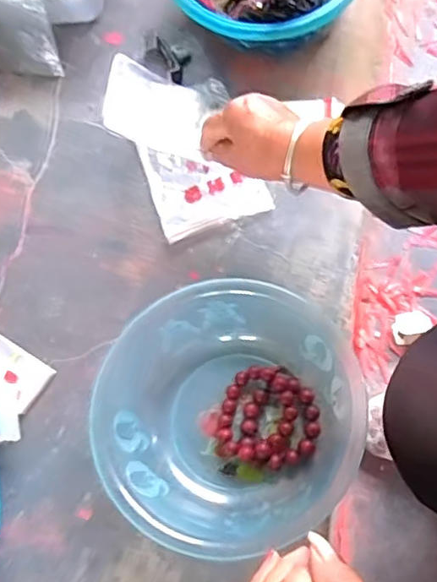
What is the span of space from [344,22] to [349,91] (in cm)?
9.6

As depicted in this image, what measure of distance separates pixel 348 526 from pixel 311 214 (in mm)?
385

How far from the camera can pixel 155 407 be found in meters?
0.580

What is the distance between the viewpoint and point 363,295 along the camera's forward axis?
30.58 inches

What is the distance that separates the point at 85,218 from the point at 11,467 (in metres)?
0.268

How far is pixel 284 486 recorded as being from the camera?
53.3 centimetres

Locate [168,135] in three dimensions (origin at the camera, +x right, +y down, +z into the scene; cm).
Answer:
(-4.7, -17.1, 68.6)

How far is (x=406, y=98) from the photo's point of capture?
15.56 inches

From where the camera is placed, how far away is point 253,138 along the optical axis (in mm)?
502

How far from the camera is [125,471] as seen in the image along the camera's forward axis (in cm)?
52.2

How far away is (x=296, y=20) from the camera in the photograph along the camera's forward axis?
62.7 cm

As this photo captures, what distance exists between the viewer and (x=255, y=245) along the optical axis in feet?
2.084

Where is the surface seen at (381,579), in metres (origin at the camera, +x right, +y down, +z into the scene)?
(0.201, 0.354, 0.657)

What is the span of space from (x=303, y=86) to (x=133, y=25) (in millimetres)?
219

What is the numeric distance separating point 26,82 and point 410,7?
0.611 metres

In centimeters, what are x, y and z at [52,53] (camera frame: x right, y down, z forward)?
(-17.9, -26.8, 73.3)

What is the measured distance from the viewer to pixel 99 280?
645 millimetres

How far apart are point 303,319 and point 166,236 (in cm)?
19.0
